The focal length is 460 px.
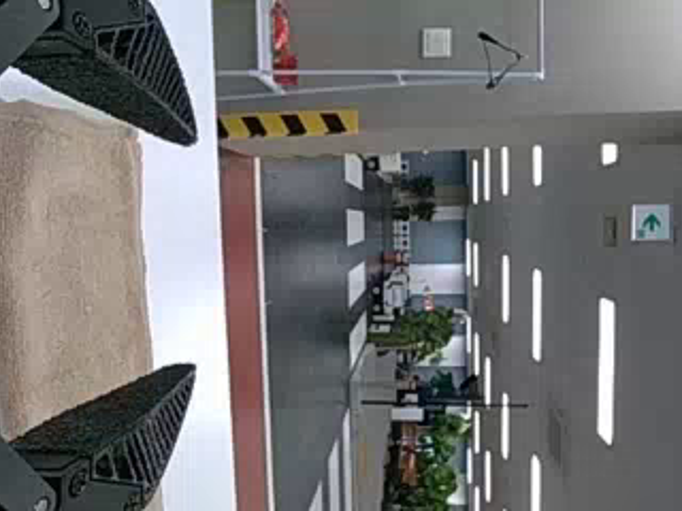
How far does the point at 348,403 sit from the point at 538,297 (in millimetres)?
3060

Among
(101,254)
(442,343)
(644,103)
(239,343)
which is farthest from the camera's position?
(442,343)

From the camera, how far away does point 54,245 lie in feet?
1.184

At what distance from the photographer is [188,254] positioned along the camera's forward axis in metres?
0.575

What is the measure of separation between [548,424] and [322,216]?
156.05 inches

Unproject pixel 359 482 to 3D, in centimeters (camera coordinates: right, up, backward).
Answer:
(29.2, -349.0, -707.8)

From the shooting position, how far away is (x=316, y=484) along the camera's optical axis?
185.29 inches

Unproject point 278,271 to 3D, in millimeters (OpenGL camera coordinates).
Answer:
(-491, -127, -3735)

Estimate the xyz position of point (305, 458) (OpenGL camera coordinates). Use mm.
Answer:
(-323, -1925, -4395)

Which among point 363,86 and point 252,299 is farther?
point 252,299

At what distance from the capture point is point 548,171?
568.4cm

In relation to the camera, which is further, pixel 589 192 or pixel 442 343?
pixel 442 343

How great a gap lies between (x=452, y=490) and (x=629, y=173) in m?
9.073

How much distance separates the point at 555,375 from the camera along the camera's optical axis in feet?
18.082

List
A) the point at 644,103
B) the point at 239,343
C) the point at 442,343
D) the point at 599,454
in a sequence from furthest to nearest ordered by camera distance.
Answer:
1. the point at 442,343
2. the point at 599,454
3. the point at 239,343
4. the point at 644,103

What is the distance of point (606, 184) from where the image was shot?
386.9cm

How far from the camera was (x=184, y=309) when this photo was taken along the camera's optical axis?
1.862 ft

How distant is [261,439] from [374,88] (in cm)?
250.2

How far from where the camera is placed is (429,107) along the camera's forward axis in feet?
6.738

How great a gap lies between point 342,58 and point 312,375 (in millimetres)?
3372

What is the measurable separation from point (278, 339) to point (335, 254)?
2.415 m

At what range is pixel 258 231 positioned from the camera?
10.742 feet

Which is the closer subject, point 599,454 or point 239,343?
point 239,343
